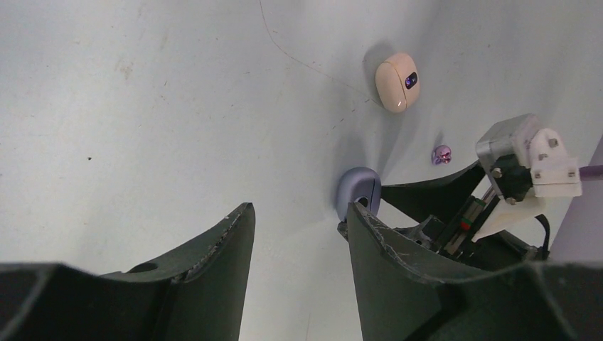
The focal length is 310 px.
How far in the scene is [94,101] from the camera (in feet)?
0.610

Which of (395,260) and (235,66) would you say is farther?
(235,66)

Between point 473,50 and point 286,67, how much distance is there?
0.267 m

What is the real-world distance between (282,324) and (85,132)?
10.04 inches

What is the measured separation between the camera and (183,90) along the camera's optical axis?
211 millimetres

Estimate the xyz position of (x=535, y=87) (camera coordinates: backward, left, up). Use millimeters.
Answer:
(-486, -373, 135)

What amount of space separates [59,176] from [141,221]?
0.188 feet

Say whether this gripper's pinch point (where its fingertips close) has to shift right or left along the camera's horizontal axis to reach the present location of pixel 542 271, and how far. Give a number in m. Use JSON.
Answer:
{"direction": "right", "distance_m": 0.028}

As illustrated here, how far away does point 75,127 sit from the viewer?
0.604 ft

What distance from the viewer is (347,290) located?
1.195 feet

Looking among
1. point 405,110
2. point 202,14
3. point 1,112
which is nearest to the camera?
point 1,112

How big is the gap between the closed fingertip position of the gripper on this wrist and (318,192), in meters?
0.152

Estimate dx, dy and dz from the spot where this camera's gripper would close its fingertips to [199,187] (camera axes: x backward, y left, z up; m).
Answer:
(-0.086, 0.078, 0.006)

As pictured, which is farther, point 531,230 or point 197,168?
point 531,230

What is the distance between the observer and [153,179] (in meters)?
0.216

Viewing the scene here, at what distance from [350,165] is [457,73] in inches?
7.39

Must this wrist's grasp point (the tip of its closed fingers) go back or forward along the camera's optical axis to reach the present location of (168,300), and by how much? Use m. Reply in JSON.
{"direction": "back", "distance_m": 0.093}

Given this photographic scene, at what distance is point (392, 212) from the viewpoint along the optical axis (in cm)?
37.0

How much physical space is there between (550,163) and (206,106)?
8.59 inches

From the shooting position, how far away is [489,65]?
40.1 centimetres

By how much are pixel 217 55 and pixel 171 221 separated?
12.7 centimetres

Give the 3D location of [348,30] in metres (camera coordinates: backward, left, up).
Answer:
(-0.270, -0.040, 0.125)

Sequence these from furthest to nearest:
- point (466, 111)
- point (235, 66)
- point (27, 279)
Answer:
point (466, 111) → point (235, 66) → point (27, 279)

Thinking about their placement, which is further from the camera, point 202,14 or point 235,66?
point 235,66

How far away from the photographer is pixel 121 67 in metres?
0.189

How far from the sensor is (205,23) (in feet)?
0.681

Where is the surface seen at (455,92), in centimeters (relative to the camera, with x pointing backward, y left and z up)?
(-37.6, -18.8, 9.7)
